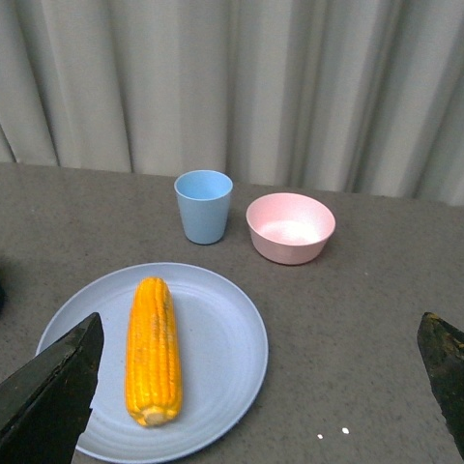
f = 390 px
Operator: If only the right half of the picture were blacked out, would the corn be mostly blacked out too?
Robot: no
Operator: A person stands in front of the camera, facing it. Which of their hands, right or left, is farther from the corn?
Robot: left
